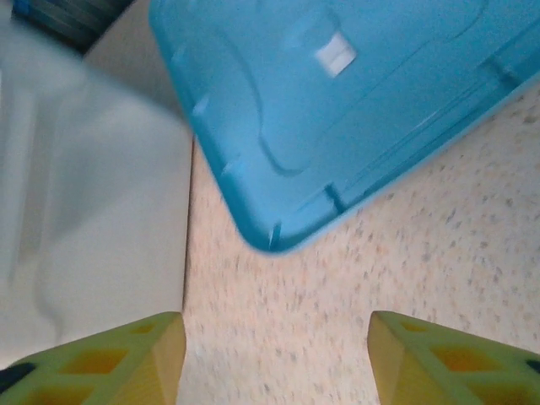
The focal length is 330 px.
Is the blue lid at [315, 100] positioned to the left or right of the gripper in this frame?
My answer: right.
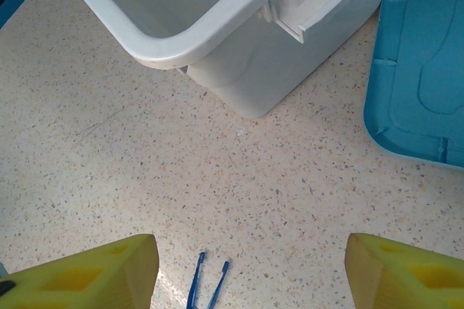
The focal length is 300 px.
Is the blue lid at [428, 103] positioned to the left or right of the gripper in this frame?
My answer: right.
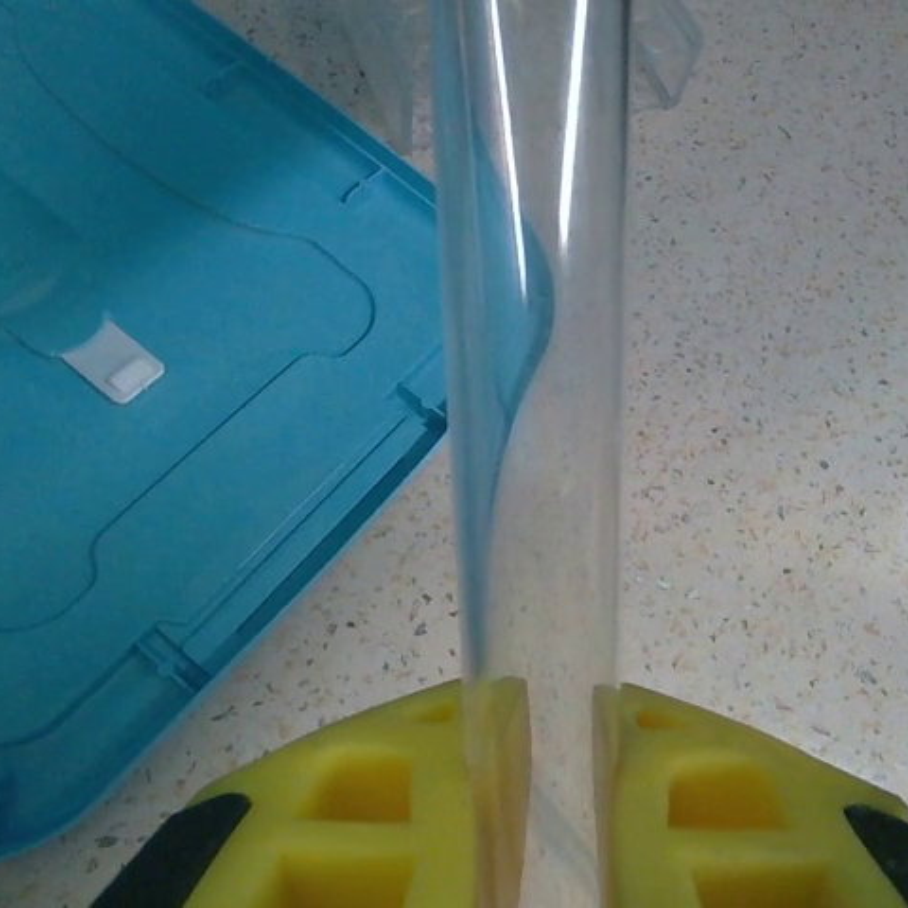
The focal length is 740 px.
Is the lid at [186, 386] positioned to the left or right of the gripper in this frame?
My answer: left.
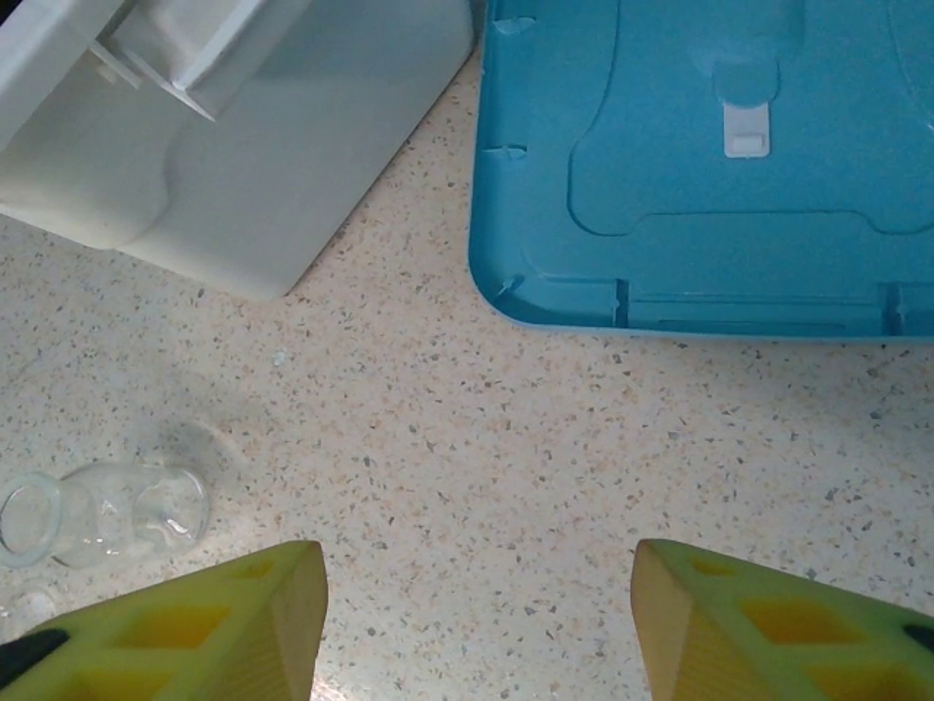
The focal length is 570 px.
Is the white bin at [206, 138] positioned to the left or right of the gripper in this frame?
My answer: left.
